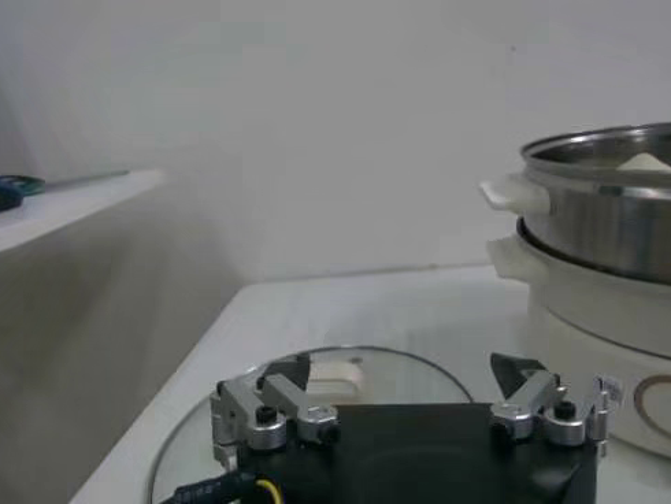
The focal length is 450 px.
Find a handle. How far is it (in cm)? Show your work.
Pixel: (515, 195)
Edge pixels: (482, 193), (548, 193)
Size in pixels = 548 − 482 = 66 px
True size ≈ 5.5 cm
Depth = focal length × true size / size in pixels = 450 × 5.5 / 66 = 37.5 cm
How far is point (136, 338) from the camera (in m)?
0.805
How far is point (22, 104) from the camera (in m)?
0.670
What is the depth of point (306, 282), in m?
0.740
